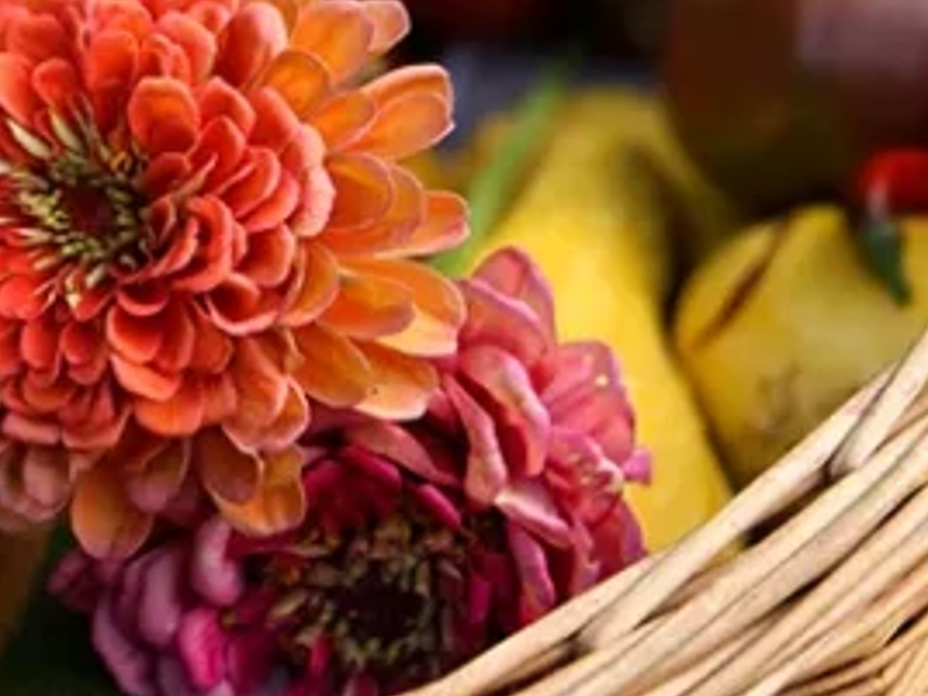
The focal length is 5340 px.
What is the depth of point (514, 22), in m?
0.990
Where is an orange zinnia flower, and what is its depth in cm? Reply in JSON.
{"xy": [140, 216], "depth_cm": 74.8}
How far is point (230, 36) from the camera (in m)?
0.749
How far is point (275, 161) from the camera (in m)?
0.743
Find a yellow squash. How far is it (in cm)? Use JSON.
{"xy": [621, 271], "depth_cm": 91.1}
